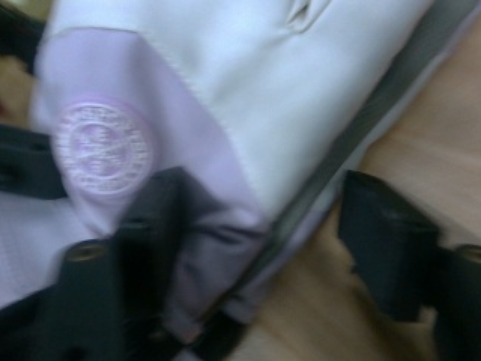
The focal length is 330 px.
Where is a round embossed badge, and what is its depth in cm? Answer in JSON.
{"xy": [102, 142], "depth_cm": 10.3}
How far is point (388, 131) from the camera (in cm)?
10.7
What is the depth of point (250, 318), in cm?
10.3
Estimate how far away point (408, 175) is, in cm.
10.9
